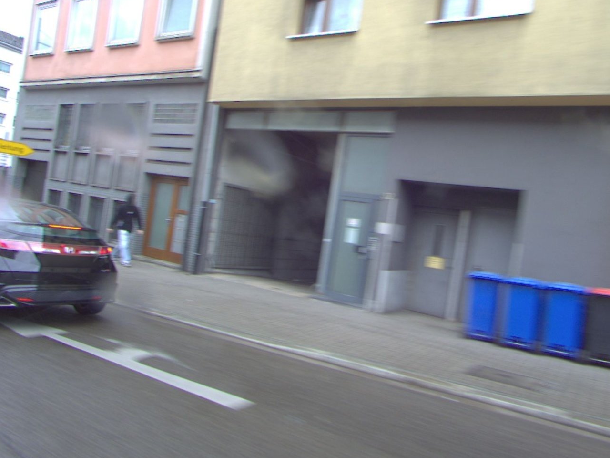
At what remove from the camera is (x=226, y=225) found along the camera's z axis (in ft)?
41.2

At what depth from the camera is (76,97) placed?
53.2 ft

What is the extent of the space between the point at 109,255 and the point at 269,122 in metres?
5.96

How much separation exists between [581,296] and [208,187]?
8715 millimetres

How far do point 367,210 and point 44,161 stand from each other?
1289 cm

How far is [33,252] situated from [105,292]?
2.91 feet

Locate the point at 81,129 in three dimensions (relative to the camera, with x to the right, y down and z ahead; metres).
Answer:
(-7.05, -3.04, 16.04)

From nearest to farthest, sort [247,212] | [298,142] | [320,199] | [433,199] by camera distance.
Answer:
[433,199]
[247,212]
[298,142]
[320,199]

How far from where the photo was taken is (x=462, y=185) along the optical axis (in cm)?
814

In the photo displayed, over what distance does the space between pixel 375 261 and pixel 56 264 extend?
537 centimetres

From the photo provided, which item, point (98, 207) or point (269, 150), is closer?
point (269, 150)

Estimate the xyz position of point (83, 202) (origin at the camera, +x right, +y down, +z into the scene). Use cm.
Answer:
(-673, -78, 1541)

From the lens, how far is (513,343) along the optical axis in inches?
270

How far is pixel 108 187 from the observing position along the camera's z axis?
14.6m

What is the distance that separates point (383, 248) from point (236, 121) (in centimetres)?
527

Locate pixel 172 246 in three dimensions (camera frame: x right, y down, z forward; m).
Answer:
(-3.54, 0.46, 13.25)

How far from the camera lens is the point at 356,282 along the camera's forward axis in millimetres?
9596

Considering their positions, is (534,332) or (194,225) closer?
(534,332)

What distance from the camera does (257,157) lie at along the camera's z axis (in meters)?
13.1

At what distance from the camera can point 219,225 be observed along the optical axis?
12363mm

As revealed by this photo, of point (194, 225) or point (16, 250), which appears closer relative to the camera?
point (16, 250)

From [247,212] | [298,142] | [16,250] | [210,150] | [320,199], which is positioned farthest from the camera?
[320,199]

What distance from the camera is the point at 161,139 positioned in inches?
527
